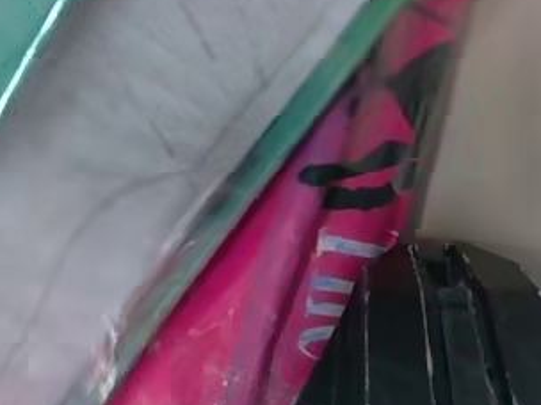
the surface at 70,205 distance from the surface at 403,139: 4 cm
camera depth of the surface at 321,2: 7 cm
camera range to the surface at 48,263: 8 cm
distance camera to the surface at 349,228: 8 cm
